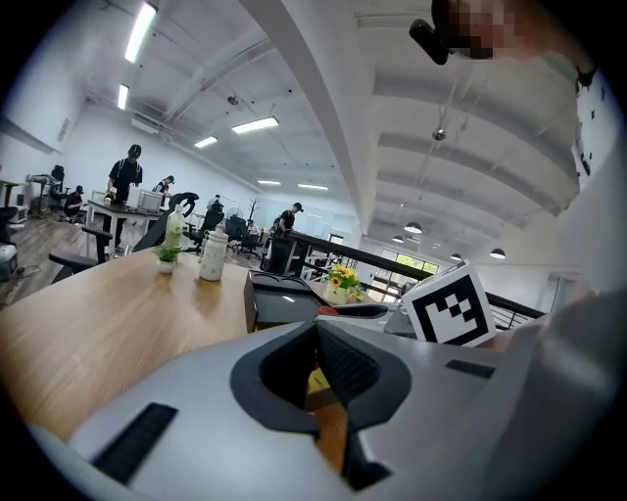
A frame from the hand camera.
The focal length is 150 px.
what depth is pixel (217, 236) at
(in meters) 0.44m
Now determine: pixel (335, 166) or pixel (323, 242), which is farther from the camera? pixel (335, 166)
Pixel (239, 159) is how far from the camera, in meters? 4.79m
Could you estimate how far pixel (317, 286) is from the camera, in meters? 0.79m
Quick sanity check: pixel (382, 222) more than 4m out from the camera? yes
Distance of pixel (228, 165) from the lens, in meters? 4.59m
